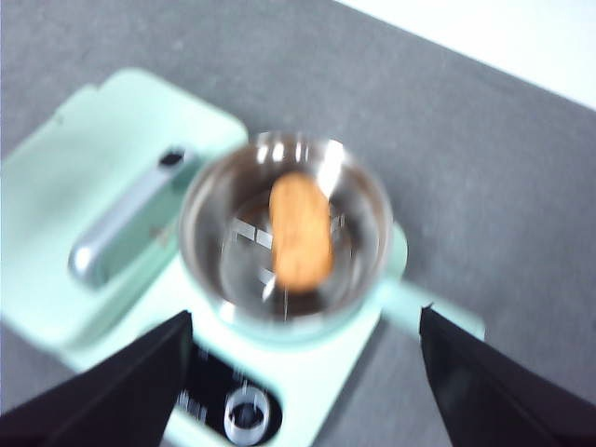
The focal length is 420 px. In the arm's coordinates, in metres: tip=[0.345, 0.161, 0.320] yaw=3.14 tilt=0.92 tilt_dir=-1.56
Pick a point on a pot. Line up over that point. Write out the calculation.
Pot: at (244, 265)
Going straight down, the gripper lands at: (307, 419)
Offset right in the picture ≈ -0.052 m
Offset up in the picture ≈ 0.108 m
Picture right, in the arm's axes = (cos(yaw), sin(yaw)) = (cos(3.14), sin(3.14)) = (-1.000, 0.002)
Picture up, in the arm's axes = (-sin(yaw), cos(yaw)) = (-0.002, -1.000)
Move = offset right * picture right + offset up * picture up = -0.052 * (-1.000, 0.002) + 0.108 * (-0.002, -1.000) = (0.052, -0.108) m
Target = tip + move = (0.345, 0.161) + (0.052, -0.108) = (0.397, 0.053) m
Length of the move = sqrt(0.052^2 + (-0.108)^2) = 0.120 m
Already lined up (within 0.02 m)? 0.120 >= 0.02, so no
